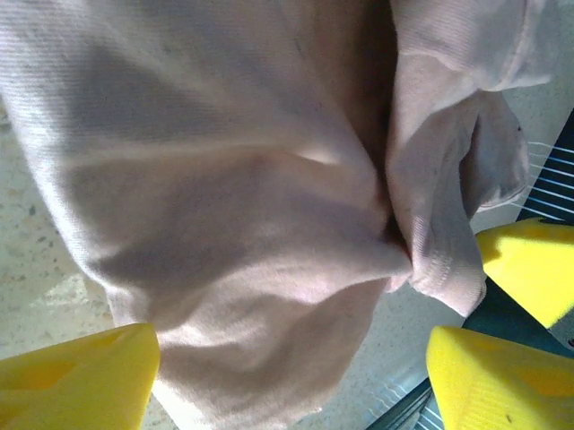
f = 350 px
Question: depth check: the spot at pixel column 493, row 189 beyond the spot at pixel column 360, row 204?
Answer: yes

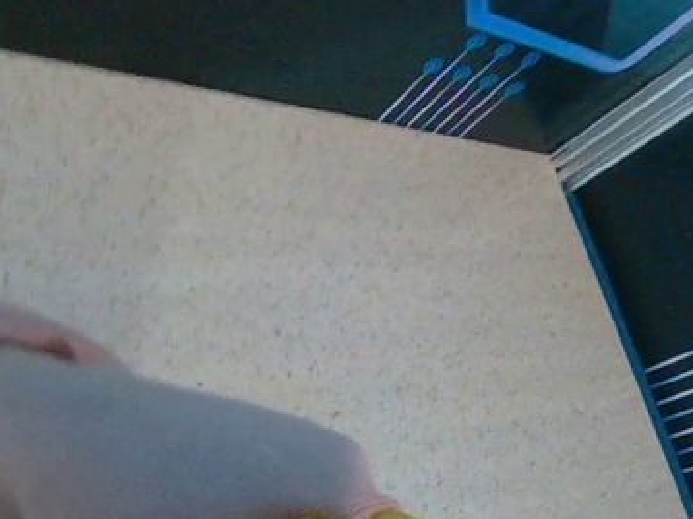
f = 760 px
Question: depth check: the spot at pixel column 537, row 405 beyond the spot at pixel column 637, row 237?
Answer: no

